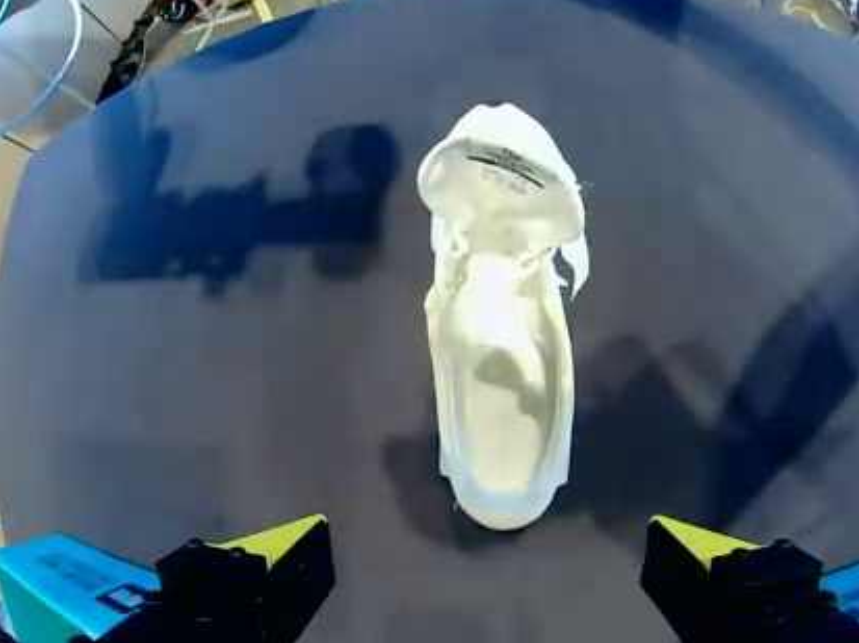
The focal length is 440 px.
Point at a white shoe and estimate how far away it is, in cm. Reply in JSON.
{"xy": [498, 186], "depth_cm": 19.0}
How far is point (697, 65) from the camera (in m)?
0.33
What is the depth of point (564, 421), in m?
0.23
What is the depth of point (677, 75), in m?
0.33
